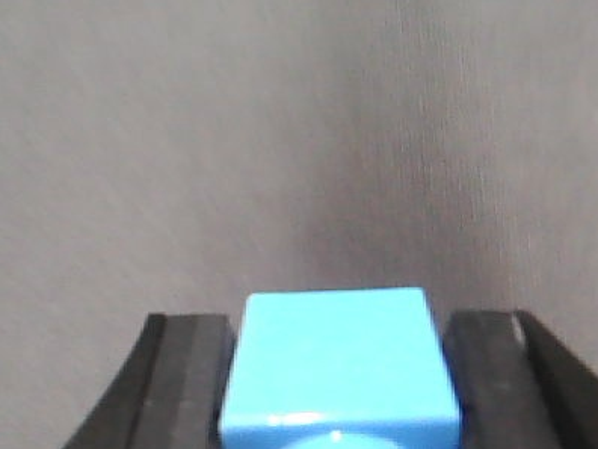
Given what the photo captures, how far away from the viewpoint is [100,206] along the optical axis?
350 millimetres

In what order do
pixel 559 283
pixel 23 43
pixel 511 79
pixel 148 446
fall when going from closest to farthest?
pixel 148 446 < pixel 559 283 < pixel 511 79 < pixel 23 43

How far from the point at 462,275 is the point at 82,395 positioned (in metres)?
0.170

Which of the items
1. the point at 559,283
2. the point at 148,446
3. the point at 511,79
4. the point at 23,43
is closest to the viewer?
the point at 148,446

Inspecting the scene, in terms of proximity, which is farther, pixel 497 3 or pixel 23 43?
pixel 23 43

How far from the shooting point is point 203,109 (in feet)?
1.167

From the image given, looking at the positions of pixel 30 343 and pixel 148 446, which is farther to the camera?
pixel 30 343

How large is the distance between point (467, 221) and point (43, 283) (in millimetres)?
191

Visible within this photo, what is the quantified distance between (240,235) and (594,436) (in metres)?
0.265

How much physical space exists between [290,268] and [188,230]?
0.050m

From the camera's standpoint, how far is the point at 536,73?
0.339 metres

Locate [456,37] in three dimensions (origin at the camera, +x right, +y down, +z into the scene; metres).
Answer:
(0.075, -0.089, 0.348)

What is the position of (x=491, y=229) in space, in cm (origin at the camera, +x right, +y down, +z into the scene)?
(8.4, 0.2, 32.5)

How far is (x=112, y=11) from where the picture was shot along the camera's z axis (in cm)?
37.5

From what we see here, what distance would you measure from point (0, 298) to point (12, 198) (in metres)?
0.046

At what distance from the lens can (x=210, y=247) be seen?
1.114ft

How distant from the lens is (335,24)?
358mm

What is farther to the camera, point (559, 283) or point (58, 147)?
point (58, 147)

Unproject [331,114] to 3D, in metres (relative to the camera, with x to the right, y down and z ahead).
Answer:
(0.015, -0.052, 0.347)

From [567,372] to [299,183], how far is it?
0.828ft

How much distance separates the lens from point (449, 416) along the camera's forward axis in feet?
0.288

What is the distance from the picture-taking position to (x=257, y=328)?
0.103m

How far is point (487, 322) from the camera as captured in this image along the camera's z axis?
0.103 metres
